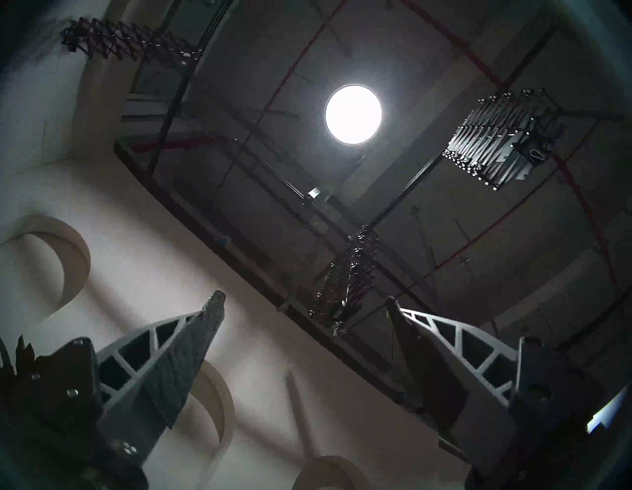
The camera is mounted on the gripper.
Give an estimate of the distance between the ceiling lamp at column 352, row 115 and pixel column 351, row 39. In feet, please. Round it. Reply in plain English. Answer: Close to 5 feet.
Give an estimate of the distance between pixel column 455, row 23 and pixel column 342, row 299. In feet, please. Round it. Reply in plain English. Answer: Close to 11 feet.
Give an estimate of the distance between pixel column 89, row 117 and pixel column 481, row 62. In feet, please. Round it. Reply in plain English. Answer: Close to 13 feet.
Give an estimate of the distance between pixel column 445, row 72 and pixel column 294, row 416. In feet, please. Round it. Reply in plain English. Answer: Close to 12 feet.
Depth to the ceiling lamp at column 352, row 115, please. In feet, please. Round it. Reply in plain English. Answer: Roughly 6 feet from the viewpoint.
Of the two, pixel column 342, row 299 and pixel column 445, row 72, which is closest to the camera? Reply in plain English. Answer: Looks like pixel column 342, row 299.
